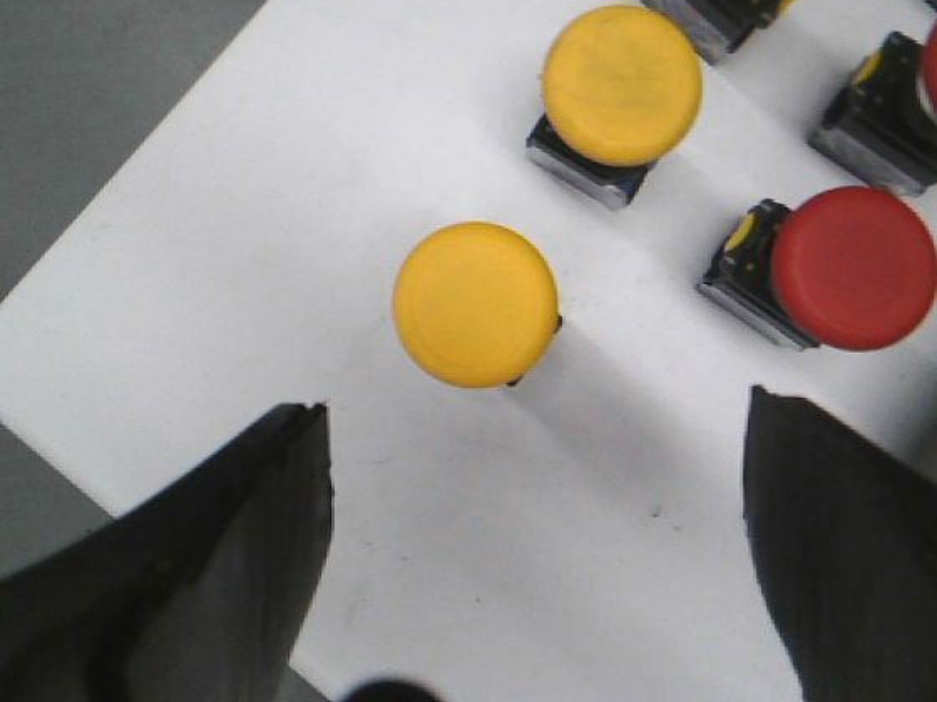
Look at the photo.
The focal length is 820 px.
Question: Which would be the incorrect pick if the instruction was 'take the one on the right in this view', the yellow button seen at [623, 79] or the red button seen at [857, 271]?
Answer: the yellow button

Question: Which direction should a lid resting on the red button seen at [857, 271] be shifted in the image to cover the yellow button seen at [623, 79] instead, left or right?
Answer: left

